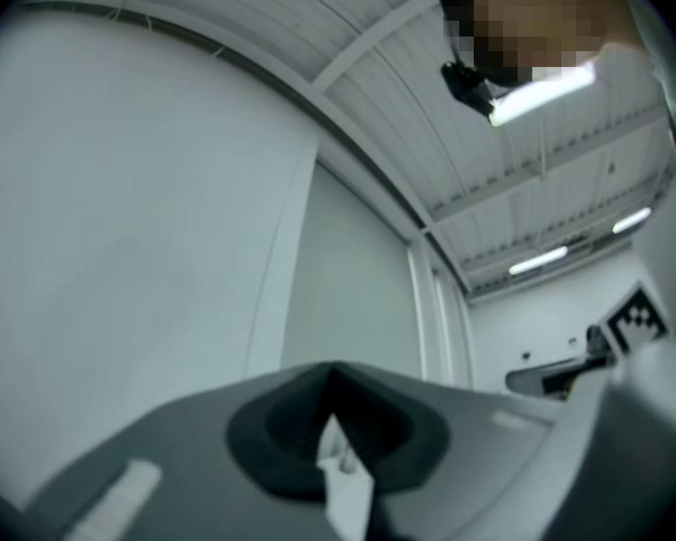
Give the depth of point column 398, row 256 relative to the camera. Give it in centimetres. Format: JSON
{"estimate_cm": 182.1}
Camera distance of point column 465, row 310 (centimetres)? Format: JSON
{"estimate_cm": 335.0}
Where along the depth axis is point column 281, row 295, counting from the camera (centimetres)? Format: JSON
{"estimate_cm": 52.2}
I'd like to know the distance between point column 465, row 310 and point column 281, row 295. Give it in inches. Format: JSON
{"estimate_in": 159.7}
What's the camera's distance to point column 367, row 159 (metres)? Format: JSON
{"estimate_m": 1.520}
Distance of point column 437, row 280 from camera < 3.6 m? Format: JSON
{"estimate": true}
